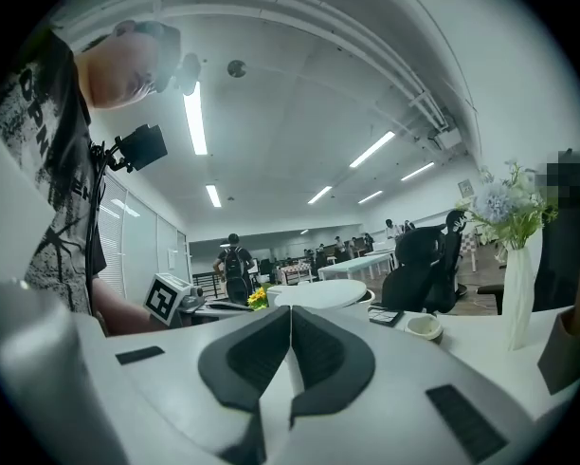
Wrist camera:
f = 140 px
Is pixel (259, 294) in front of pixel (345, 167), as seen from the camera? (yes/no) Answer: Yes.
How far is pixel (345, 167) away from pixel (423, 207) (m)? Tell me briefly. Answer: Around 3.30 metres, point to point.
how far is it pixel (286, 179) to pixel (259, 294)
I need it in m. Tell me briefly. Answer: I'd say 4.52 metres.
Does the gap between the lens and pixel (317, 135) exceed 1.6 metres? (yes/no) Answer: Yes.
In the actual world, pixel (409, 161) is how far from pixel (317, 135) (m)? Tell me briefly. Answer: Close to 3.76 metres.
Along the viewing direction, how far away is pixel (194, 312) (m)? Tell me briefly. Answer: 0.20 metres or so.
